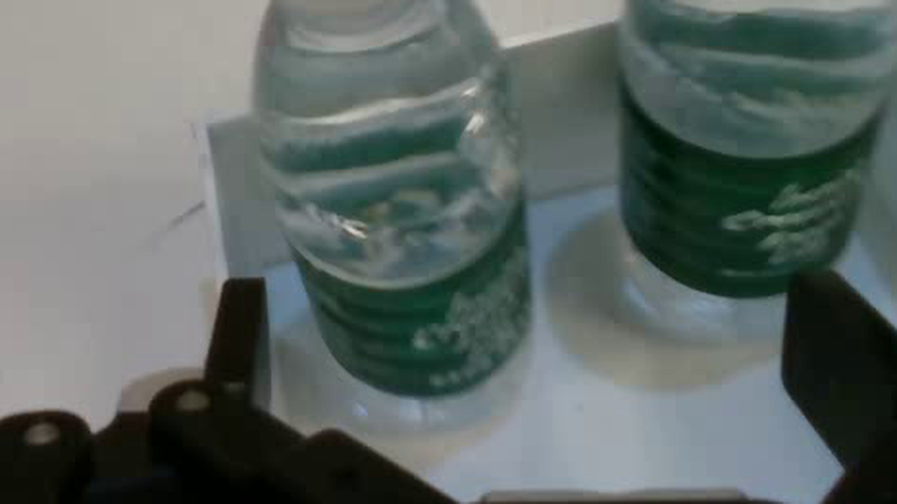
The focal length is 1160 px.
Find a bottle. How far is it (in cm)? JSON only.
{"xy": [385, 116], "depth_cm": 23.6}
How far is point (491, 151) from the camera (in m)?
0.25
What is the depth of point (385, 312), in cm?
27.4
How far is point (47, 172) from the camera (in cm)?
42.9
